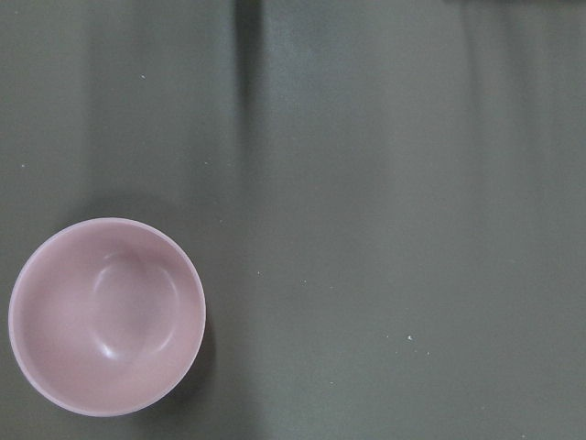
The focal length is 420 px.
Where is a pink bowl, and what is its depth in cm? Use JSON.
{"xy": [106, 313], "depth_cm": 34.1}
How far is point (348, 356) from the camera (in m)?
0.35
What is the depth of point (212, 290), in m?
0.35
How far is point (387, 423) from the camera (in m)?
0.34
